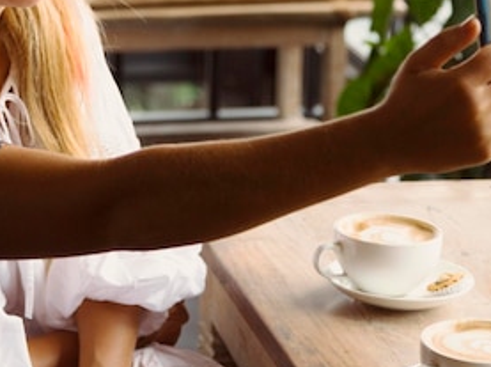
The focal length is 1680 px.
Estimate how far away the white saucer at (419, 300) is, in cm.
160.2
